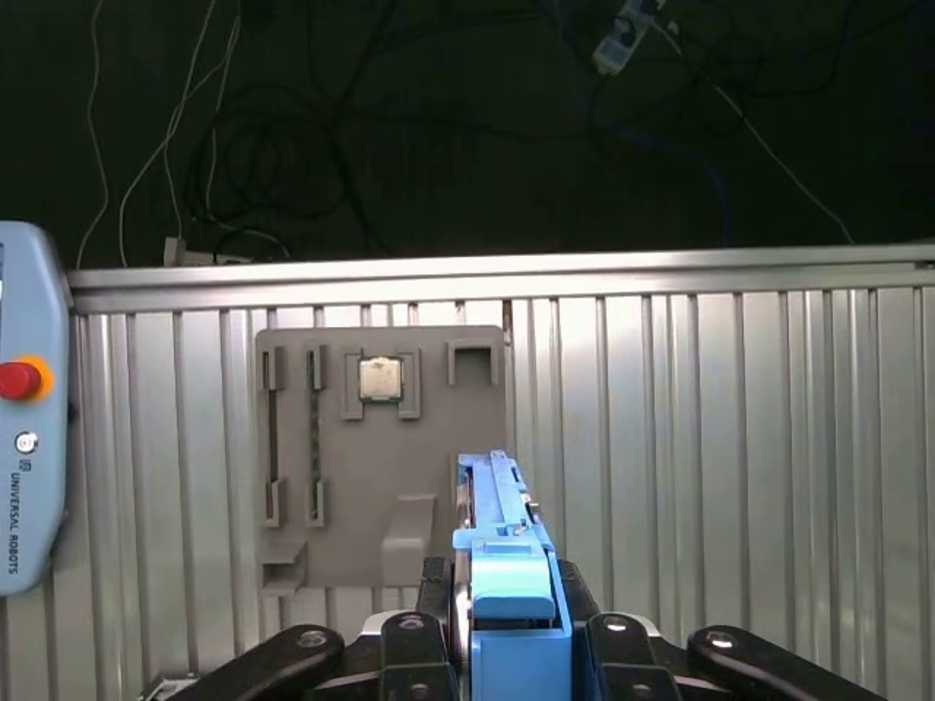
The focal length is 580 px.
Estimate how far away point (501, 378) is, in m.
0.49
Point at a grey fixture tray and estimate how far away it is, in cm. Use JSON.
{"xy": [382, 468], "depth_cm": 48.4}
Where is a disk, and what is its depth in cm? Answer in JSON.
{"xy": [503, 511], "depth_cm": 16.9}
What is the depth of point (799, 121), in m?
1.34
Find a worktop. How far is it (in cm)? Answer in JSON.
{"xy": [731, 438], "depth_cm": 49.9}
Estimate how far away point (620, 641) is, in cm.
10.7
